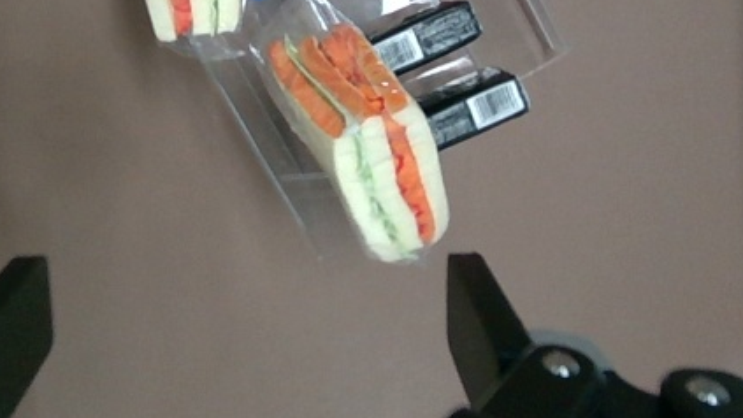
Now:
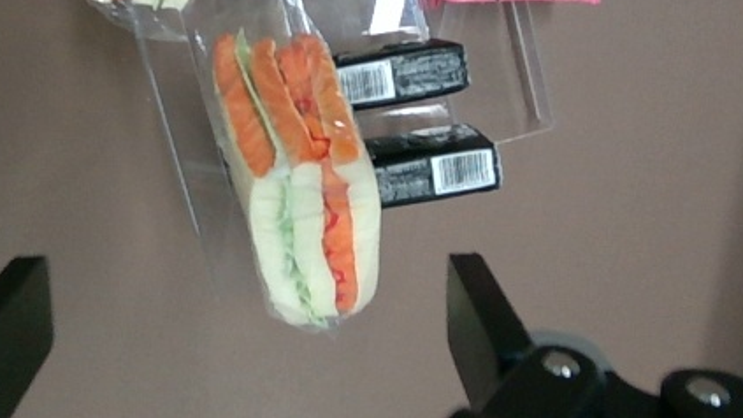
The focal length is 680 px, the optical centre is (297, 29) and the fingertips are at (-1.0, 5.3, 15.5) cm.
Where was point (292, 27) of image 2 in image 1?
[326, 21]
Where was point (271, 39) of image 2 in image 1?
[312, 35]
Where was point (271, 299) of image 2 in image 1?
[366, 241]
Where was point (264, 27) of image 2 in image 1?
[304, 27]
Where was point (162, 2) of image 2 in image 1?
[217, 28]
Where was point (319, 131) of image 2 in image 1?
[372, 94]
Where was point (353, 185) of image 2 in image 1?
[410, 126]
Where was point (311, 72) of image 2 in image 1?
[353, 52]
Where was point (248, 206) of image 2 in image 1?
[332, 164]
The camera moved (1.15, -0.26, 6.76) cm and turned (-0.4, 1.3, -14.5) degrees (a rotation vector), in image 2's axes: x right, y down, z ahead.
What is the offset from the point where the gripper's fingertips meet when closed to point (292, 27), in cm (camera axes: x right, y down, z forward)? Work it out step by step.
Match in image 1: (326, 21)
Lens distortion: small
Corrected for the turn = (326, 21) rotated by (0.4, -1.3, 14.5) degrees = (312, 22)
Parallax in x = 312 - 292 = 20 px
Pixels from centre = 312 - 297 = 15 px
Depth = (focal length × move right - pixels from centre × move ahead) / parallax = (680 × 1.15 - 15 × 6.76) / 20 = (782 - 101.4) / 20 = 680.6 / 20 = 34.0 cm
Right of the camera = (x - centre x) × depth / focal length = (292 - 297) × 34.0 / 680 = -0.2 cm
Down from the camera = (y - centre y) × depth / focal length = (27 - 29) × 34.0 / 680 = -0.1 cm
From the fingertips = (right, down, depth) - fingertips = (-0.2, -0.1, 34.0) - (-1.0, 5.3, 15.5) = (0.8, -5.4, 18.5) cm
Is that point where the fingertips would close? no
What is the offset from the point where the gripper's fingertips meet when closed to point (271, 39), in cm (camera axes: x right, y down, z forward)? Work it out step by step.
Match in image 1: (312, 35)
Lens distortion: small
Corrected for the turn = (312, 35) rotated by (0.4, -1.3, 14.5) degrees = (295, 32)
Parallax in x = 295 - 271 = 24 px
Pixels from centre = 295 - 297 = -2 px
Depth = (focal length × move right - pixels from centre × move ahead) / parallax = (680 × 1.15 - (-2) × 6.76) / 24 = (782 - (-13.52)) / 24 = 795.52 / 24 = 33.1 cm
Right of the camera = (x - centre x) × depth / focal length = (271 - 297) × 33.1 / 680 = -1.3 cm
Down from the camera = (y - centre y) × depth / focal length = (39 - 29) × 33.1 / 680 = 0.5 cm
From the fingertips = (right, down, depth) - fingertips = (-1.3, 0.5, 33.1) - (-1.0, 5.3, 15.5) = (-0.3, -4.8, 17.6) cm
Is that point where the fingertips would close? no
